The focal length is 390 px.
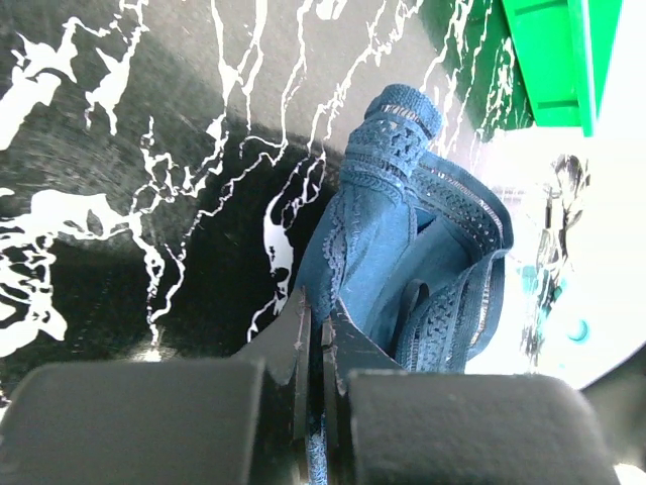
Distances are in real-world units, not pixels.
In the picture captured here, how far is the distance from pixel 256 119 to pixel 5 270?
0.097 metres

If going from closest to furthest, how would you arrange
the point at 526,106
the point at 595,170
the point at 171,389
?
the point at 171,389
the point at 526,106
the point at 595,170

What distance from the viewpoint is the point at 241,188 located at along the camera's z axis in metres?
0.154

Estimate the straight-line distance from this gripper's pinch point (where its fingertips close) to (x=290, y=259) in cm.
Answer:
3.5

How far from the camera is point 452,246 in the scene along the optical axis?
19.0 centimetres

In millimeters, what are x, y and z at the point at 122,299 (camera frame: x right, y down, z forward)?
(-64, 17, 124)

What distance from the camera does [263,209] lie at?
164 millimetres

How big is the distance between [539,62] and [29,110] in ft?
1.358

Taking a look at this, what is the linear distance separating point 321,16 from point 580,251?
789 millimetres

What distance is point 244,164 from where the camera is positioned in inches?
6.05

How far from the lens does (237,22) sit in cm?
14.4

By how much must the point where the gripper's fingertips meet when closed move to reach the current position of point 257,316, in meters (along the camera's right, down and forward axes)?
(-0.027, 0.011, 0.020)

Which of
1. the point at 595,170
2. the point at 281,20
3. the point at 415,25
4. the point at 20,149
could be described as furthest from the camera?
the point at 595,170

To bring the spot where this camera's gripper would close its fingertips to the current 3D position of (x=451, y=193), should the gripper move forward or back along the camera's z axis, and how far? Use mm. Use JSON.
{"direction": "forward", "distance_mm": 31}

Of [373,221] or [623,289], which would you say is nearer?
[373,221]

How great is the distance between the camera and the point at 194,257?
5.58 inches

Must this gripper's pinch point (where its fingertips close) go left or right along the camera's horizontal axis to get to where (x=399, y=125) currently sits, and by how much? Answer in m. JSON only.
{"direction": "right", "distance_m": 0.027}

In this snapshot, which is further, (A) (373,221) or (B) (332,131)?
(B) (332,131)

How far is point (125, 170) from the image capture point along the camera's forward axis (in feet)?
0.394

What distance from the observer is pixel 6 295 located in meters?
0.101

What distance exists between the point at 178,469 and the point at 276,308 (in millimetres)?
145

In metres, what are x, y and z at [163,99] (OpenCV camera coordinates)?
(-0.052, -0.047, 0.126)

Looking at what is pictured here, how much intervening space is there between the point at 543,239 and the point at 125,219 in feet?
1.934

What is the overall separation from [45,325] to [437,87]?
0.258m

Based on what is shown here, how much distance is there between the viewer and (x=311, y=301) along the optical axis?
0.127 metres

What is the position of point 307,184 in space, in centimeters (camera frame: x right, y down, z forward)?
(-0.8, -2.9, 18.2)

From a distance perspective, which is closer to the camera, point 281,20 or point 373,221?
point 373,221
